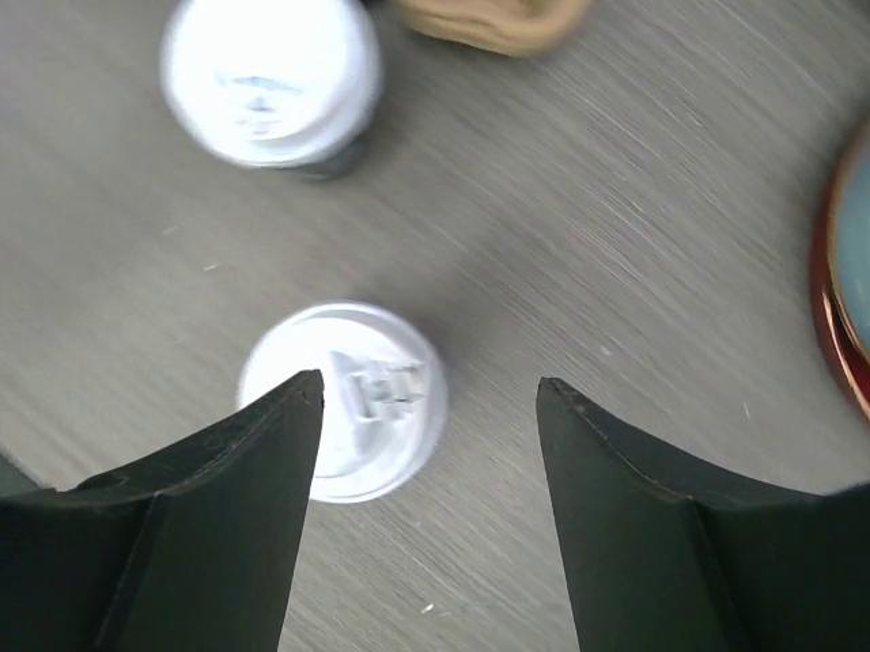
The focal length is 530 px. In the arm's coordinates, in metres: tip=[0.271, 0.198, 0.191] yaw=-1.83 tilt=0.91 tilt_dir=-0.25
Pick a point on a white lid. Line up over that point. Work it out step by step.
White lid: at (385, 387)
Going straight down, the gripper lands at: (433, 373)
Gap right in the picture ~ -0.021 m
Gap up in the picture ~ -0.007 m
Picture right, in the arm's axes = (cos(yaw), sin(yaw)) = (cos(-1.83), sin(-1.83)) = (-0.256, -0.967)
Picture up, in the arm's axes = (-sin(yaw), cos(yaw)) = (0.967, -0.256)
Move = gap right * picture right + gap up * picture up = -0.021 * (-0.256, -0.967) + (-0.007) * (0.967, -0.256) = (-0.001, 0.022) m
Goal = tip + move = (0.271, 0.198) + (-0.001, 0.022) = (0.270, 0.220) m
Length of the move = sqrt((-0.001)**2 + 0.022**2) = 0.022 m
Lined up already (within 0.02 m)? 0.022 >= 0.02, so no
